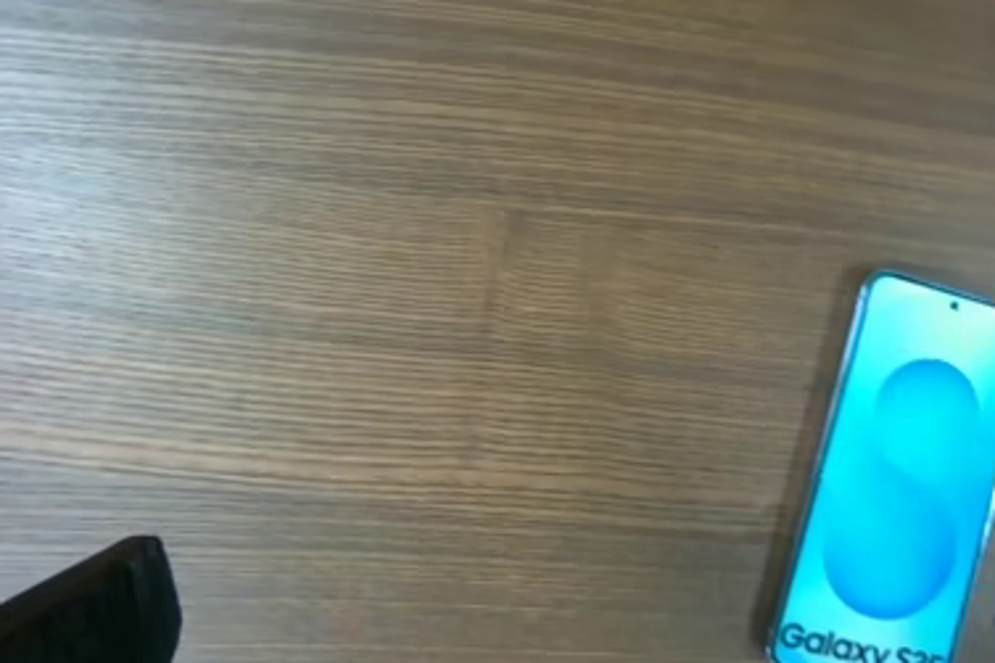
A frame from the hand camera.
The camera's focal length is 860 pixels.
> gripper has to go right for the phone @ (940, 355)? (Y/N)
Y.
> How much further along its pointing direction must the tool tip go to reach the level of the phone? In millimeters, please.
Around 195 millimeters.
